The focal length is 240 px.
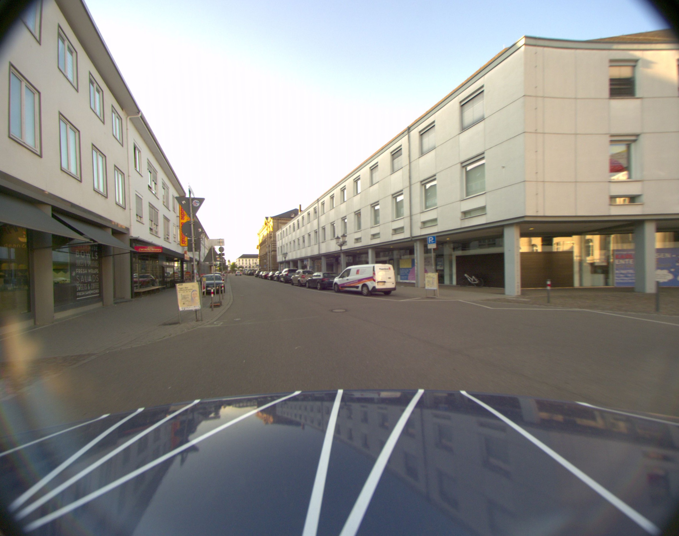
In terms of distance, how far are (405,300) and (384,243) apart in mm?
9249

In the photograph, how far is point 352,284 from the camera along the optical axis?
46.8 ft

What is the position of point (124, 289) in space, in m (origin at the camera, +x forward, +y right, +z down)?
(13.52, -12.27, 1.07)

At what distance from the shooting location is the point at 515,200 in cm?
1094

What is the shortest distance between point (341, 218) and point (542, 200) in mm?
19570

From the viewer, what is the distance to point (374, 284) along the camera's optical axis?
42.0ft

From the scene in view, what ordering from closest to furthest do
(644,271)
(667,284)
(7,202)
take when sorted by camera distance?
(7,202) → (644,271) → (667,284)

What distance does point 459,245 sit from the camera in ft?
67.4

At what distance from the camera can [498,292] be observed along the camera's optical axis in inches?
546

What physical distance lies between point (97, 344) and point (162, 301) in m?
9.19

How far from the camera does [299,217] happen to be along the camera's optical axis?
4376cm

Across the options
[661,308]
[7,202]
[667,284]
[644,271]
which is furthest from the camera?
[667,284]

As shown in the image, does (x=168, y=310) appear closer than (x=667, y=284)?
Yes

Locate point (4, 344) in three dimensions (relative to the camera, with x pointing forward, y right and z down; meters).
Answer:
(5.99, -8.45, 1.84)

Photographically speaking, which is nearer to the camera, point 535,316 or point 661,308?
point 535,316

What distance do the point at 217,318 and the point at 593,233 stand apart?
66.1 ft

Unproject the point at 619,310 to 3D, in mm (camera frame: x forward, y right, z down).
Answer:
(8486, 9907, 1400)

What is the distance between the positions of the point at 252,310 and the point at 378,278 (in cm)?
656

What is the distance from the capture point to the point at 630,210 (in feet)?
35.9

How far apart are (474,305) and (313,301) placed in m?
7.45

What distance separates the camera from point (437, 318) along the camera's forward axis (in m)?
7.40

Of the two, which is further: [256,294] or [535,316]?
[256,294]

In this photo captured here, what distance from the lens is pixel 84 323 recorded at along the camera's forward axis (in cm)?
822
